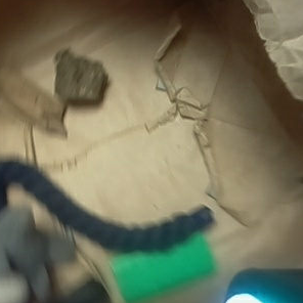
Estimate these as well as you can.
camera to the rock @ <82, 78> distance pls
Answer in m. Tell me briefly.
Measured from the camera, the rock @ <82, 78> is 0.22m away.

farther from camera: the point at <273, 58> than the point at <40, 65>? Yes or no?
No

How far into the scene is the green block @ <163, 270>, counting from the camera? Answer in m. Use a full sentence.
The z-distance from the camera to the green block @ <163, 270> is 0.21m.

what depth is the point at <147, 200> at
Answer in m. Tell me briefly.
The scene depth at the point at <147, 200> is 0.23m.

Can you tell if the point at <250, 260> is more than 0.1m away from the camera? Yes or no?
Yes

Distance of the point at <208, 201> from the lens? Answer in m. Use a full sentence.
The photo places the point at <208, 201> at a depth of 0.23m.

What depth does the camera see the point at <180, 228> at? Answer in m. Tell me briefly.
The depth of the point at <180, 228> is 0.21m.

